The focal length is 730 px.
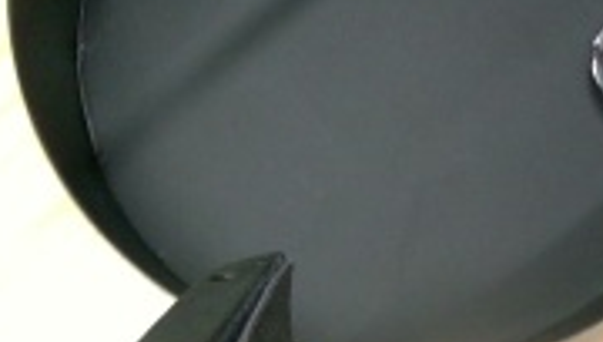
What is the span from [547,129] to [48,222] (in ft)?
0.38

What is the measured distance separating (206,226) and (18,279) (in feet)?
0.14

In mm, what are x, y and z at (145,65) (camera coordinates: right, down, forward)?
(-34, -23, 180)

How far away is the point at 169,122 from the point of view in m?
0.18

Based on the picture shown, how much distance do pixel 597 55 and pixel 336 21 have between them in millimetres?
63

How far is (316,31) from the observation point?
0.18m

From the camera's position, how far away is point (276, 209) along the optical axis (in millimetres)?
169

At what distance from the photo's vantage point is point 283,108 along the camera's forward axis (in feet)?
0.57

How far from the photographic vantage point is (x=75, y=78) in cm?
18.0

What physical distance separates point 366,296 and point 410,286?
10 millimetres

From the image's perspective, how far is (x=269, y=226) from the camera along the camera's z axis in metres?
0.17

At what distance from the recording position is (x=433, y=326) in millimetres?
159

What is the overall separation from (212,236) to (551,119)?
0.08 meters

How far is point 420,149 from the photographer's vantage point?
169 mm

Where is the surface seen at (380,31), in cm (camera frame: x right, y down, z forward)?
(1.9, -3.3, 17.7)

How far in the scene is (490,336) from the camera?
6.18 inches

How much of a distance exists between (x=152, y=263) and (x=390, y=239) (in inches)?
2.00

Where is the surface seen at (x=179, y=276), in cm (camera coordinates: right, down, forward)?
(-2.6, 2.4, 16.7)
